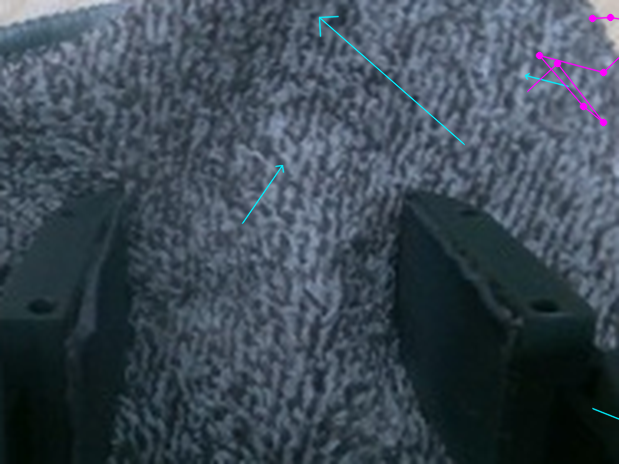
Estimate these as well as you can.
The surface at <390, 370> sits 3.7 in from the camera.
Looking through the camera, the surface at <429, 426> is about 3.6 in away.
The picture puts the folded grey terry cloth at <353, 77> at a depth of 4.3 in.
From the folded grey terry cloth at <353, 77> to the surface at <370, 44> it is 0.3 in.
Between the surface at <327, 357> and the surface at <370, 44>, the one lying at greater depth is the surface at <370, 44>.
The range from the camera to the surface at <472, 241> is 3.5 in.
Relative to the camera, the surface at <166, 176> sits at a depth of 3.9 in.
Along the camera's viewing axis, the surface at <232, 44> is 4.2 in out.
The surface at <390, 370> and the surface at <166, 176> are 1.6 in apart.
